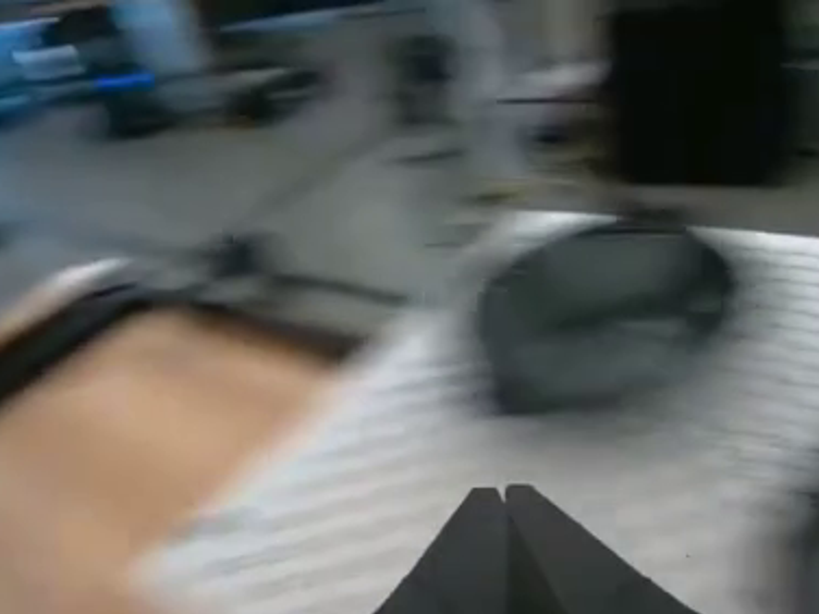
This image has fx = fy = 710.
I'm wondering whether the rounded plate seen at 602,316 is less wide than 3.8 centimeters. No.
